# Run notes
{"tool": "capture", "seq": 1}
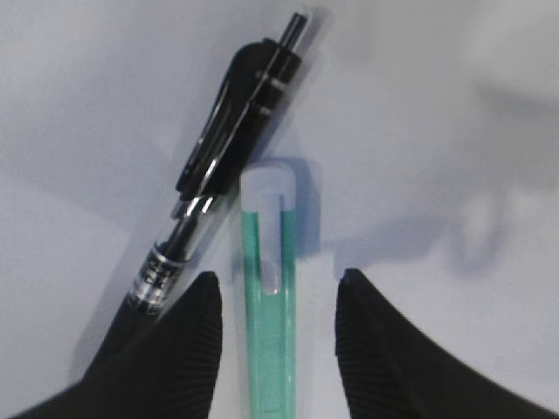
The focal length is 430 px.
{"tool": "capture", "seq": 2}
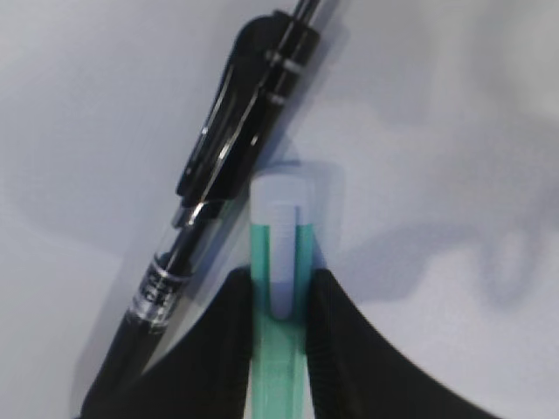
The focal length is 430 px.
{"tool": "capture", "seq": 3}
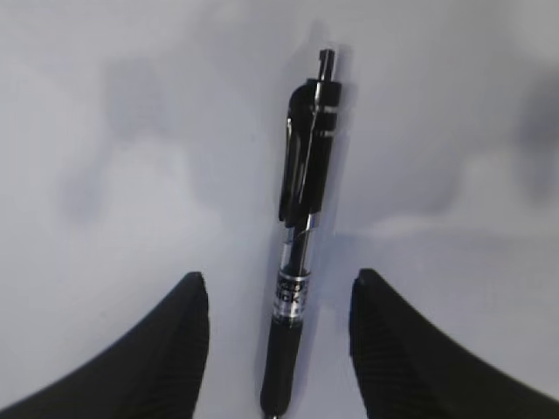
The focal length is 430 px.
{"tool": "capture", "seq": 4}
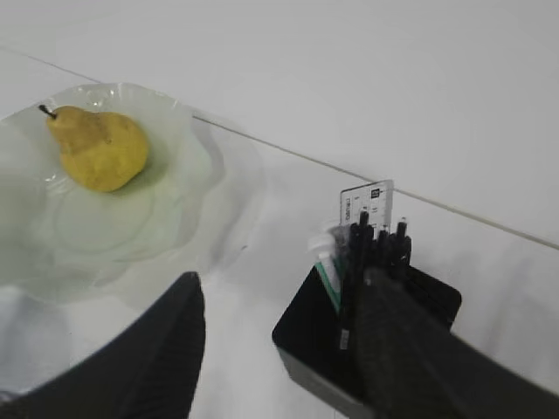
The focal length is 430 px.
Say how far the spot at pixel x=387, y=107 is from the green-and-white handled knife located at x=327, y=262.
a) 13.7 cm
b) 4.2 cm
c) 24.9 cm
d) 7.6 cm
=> c) 24.9 cm
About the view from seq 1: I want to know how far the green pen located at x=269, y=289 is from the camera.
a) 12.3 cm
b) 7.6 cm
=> a) 12.3 cm
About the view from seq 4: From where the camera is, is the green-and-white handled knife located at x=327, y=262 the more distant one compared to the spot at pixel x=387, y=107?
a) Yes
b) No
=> b) No
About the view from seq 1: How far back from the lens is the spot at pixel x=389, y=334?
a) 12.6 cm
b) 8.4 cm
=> b) 8.4 cm
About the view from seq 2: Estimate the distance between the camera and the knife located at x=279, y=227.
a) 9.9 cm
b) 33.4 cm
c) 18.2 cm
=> a) 9.9 cm
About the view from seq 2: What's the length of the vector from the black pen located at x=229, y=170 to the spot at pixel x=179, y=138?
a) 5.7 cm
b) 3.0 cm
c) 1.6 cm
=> c) 1.6 cm
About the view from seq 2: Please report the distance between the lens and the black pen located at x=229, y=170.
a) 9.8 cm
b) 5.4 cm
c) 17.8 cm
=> a) 9.8 cm
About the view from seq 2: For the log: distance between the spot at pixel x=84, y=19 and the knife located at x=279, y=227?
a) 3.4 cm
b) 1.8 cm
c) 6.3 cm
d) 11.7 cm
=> c) 6.3 cm
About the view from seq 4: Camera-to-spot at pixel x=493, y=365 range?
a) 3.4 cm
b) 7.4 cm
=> b) 7.4 cm
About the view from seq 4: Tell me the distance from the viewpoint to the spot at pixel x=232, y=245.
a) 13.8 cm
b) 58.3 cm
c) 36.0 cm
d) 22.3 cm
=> c) 36.0 cm
